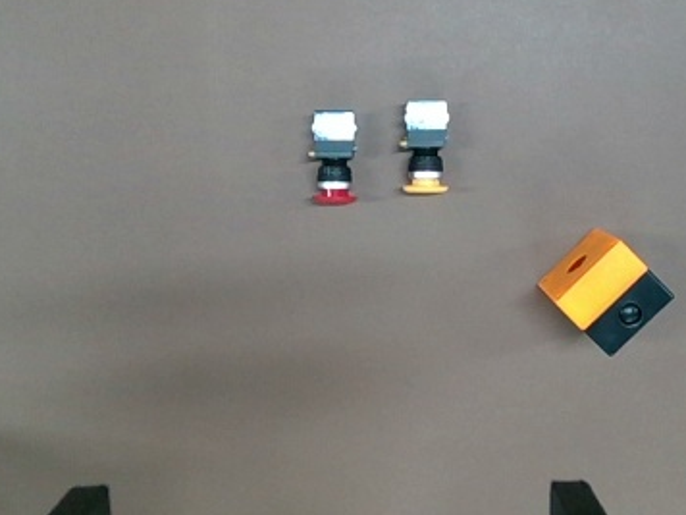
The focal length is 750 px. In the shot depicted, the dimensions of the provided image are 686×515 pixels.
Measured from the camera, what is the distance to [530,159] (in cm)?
64.0

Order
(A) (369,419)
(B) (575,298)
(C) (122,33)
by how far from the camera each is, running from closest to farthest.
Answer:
(B) (575,298), (C) (122,33), (A) (369,419)

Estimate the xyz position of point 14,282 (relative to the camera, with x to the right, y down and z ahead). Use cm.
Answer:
(-29.5, 2.2, 68.6)

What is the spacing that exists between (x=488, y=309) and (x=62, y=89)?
1.381 feet

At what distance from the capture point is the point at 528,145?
63.8cm

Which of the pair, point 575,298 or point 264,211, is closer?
point 575,298

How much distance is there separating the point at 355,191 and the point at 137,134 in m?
0.20

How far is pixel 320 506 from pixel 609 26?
50.4 cm

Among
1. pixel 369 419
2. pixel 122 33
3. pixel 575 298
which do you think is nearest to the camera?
pixel 575 298

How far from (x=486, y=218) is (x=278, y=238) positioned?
0.18m

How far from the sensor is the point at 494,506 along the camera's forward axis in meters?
0.70

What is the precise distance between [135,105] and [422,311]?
31.0 centimetres

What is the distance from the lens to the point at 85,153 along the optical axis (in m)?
0.66

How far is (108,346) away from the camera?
0.69 metres

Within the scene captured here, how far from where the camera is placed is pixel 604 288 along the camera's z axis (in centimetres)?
58.0

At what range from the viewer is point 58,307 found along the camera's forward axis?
688 millimetres

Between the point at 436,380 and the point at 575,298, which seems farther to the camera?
the point at 436,380

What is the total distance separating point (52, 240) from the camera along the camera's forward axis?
0.68 m

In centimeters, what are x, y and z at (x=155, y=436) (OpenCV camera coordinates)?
(-17.3, 16.5, 70.5)

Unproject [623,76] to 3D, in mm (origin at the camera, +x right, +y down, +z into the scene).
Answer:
(241, -156, 623)

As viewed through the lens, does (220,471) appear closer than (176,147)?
No

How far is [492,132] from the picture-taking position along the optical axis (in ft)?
2.09

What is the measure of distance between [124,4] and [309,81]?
0.17 m
